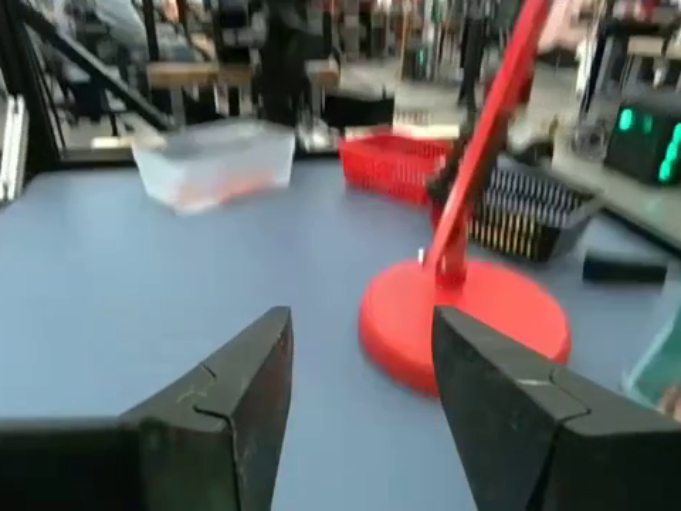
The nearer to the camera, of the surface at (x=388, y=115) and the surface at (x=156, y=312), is the surface at (x=156, y=312).
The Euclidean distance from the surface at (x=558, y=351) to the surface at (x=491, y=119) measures 15.4 cm.
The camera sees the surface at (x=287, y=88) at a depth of 66.3 cm.
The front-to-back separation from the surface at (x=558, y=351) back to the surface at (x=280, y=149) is 30.5 cm.
